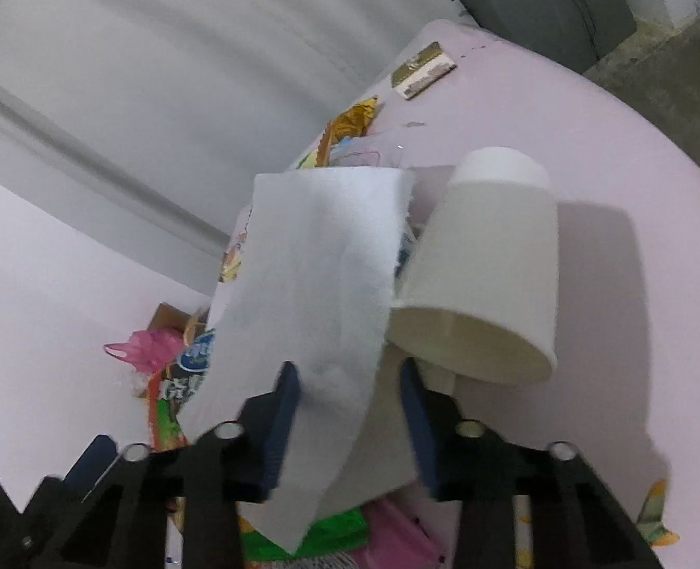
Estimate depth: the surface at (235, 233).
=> 26.1in
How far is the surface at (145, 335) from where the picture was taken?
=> 44.7in
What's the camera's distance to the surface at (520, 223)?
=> 3.7in
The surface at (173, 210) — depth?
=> 43.6in
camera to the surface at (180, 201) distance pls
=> 42.2in
